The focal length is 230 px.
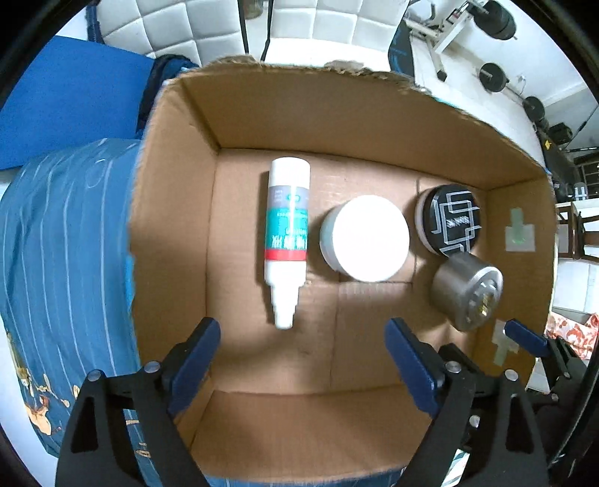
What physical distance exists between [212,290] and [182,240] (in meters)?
0.056

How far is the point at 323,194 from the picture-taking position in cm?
18.1

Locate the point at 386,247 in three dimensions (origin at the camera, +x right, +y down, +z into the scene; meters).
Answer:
(0.058, -0.005, 0.149)

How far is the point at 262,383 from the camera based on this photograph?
6.99 inches

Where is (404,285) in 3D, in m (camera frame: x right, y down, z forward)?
(0.093, 0.028, 0.192)

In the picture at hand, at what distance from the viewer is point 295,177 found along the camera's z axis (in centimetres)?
14.7

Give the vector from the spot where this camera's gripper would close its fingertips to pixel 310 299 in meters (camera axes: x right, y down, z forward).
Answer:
(0.008, 0.001, 0.051)

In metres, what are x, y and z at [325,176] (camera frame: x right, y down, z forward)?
(0.020, -0.064, 0.181)

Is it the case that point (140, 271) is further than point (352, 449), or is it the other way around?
point (352, 449)

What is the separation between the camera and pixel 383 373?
0.189 metres

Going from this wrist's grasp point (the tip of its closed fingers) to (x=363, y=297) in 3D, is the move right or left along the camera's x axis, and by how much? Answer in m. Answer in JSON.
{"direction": "right", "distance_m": 0.053}

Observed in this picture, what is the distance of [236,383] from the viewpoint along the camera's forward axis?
0.175 metres

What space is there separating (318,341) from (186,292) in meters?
0.112

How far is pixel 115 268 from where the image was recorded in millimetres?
163

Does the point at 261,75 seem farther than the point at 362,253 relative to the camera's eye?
No

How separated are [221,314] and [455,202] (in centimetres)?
22.0

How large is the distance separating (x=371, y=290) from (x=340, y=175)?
0.100 meters

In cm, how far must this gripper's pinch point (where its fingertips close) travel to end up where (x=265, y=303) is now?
5.5

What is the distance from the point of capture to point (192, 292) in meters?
0.149

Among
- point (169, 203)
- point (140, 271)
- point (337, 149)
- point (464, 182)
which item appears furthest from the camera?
point (464, 182)

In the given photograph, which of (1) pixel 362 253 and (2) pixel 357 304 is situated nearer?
(1) pixel 362 253

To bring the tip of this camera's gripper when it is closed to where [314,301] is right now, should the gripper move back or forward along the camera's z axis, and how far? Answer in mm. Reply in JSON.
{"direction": "forward", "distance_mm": 51}

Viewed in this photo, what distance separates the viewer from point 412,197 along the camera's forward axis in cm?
19.0

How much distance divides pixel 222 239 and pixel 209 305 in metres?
0.054

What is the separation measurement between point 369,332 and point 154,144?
0.679 feet

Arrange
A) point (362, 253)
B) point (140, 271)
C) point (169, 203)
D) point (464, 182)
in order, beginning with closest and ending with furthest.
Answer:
point (140, 271), point (169, 203), point (362, 253), point (464, 182)

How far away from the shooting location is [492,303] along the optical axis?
0.471ft
